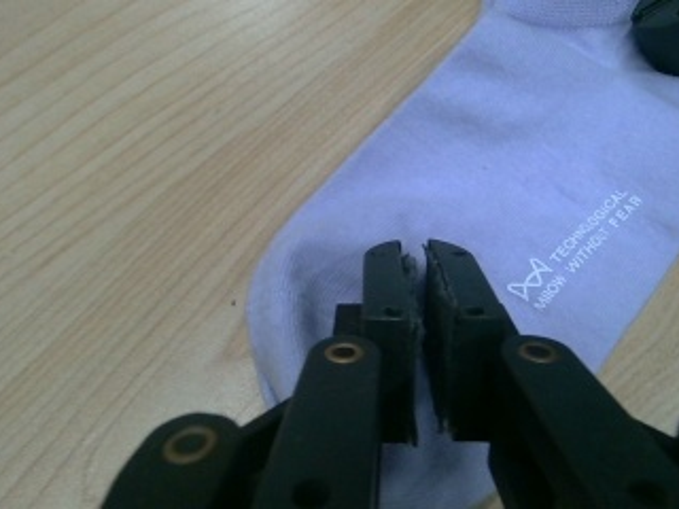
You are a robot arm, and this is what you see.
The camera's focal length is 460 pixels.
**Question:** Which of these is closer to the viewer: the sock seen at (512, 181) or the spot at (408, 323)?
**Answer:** The spot at (408, 323) is closest.

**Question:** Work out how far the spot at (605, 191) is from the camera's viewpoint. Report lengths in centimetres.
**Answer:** Somewhere near 11.2 centimetres.

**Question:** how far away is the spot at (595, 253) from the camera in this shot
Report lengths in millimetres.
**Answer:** Approximately 103 millimetres.

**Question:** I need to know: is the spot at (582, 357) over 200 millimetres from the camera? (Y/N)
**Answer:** N.

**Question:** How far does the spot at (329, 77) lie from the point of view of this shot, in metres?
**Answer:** Around 0.149 metres.

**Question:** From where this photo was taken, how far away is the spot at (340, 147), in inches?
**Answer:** 5.4 inches.

